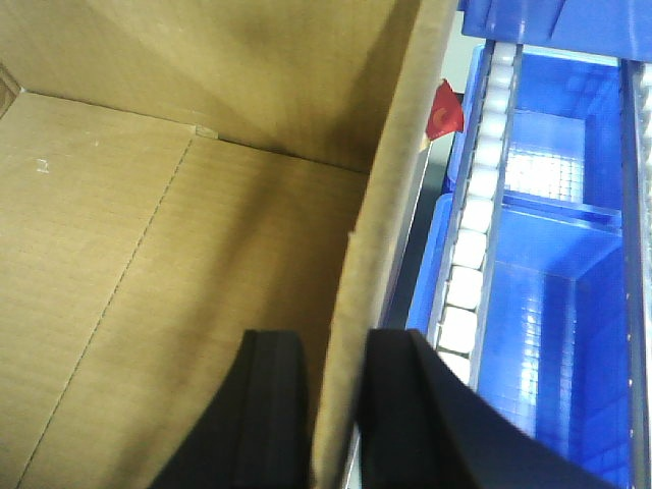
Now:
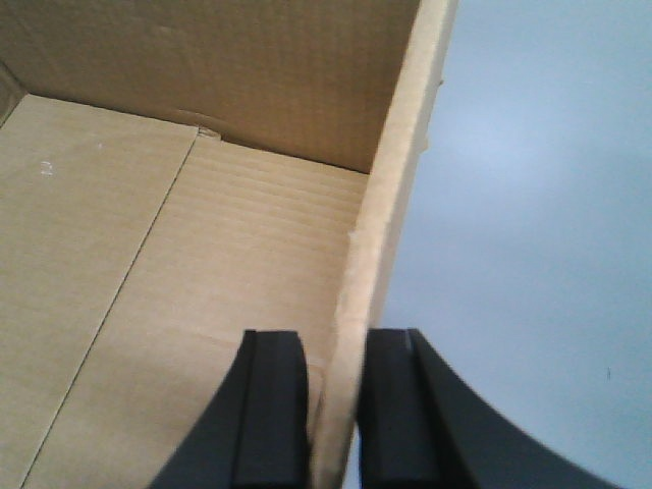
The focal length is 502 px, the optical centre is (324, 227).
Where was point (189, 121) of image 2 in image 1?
[186, 120]
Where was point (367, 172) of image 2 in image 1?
[363, 172]
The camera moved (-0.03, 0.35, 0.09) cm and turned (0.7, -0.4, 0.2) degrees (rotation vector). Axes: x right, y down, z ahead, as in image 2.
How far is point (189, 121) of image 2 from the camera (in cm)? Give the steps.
Match in image 1: (186, 120)
Lens distortion: small
Corrected for the turn = (186, 120) rotated by (-0.7, 0.4, -0.2) degrees = (190, 127)
Disparity in y = 127 - 121 = 6 px, too small to triangulate
Depth: about 34.6 cm
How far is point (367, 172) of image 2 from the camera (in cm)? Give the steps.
Match in image 1: (363, 172)
Lens distortion: small
Corrected for the turn = (363, 172) rotated by (-0.7, 0.4, -0.2) degrees = (366, 178)
Disparity in y = 178 - 172 = 6 px, too small to triangulate
Depth: about 33.2 cm
